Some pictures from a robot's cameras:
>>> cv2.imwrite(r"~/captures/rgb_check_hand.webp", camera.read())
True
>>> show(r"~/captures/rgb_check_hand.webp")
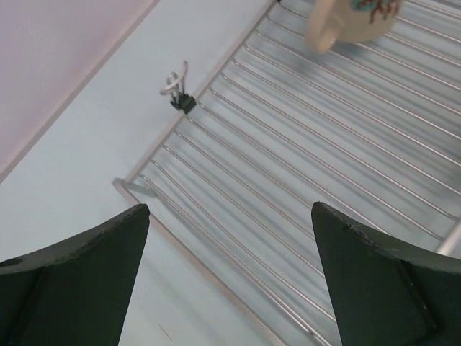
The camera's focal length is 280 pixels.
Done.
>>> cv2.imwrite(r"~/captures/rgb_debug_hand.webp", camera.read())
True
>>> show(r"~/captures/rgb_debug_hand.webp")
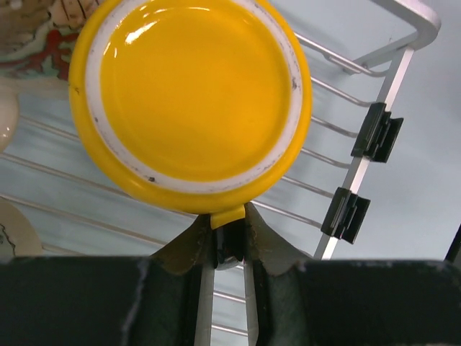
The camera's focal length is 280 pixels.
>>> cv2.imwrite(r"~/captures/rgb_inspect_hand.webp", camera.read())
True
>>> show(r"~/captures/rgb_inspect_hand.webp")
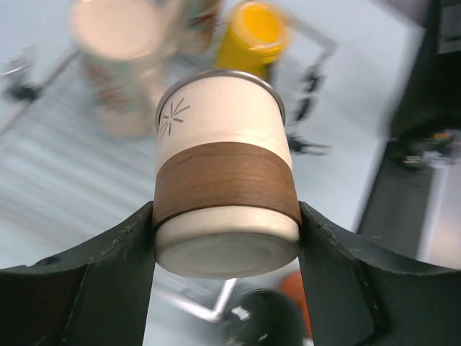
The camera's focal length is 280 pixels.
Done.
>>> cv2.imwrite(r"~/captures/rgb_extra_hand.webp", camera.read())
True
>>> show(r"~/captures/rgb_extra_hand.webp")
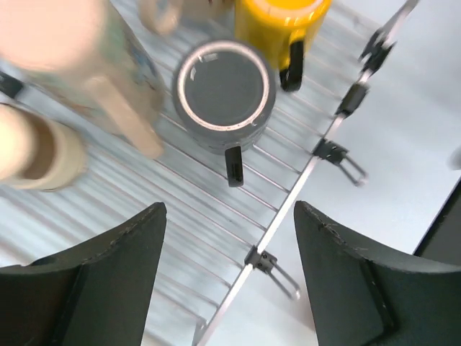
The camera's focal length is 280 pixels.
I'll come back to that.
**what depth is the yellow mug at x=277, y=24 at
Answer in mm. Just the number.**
232

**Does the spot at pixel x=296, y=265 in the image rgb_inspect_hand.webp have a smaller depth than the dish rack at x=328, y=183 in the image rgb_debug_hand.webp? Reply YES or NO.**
NO

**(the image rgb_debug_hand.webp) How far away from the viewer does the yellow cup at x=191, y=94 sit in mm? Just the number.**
97

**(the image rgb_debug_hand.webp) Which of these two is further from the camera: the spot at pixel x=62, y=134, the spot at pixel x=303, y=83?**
spot at pixel x=62, y=134

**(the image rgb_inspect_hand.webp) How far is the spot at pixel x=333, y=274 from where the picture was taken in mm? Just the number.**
96

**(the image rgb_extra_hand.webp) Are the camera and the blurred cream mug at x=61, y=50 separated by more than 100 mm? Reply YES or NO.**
YES

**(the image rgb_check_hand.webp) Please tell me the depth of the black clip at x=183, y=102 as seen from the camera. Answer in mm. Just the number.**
331

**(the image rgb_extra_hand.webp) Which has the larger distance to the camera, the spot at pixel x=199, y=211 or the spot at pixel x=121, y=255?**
spot at pixel x=199, y=211

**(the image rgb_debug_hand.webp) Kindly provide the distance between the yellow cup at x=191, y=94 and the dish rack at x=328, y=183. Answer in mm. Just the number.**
191

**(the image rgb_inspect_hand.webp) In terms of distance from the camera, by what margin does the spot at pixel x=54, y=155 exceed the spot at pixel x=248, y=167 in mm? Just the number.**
248

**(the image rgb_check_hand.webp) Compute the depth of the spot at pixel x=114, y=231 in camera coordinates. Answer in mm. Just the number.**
105

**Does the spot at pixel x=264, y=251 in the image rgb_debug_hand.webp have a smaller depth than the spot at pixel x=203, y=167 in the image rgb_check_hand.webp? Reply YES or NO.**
YES

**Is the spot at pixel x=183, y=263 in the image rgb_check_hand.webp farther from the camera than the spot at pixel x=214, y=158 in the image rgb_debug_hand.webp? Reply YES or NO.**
YES

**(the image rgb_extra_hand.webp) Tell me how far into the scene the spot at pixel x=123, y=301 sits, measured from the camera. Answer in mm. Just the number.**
92

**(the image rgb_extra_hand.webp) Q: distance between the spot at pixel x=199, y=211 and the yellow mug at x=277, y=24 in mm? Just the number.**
215

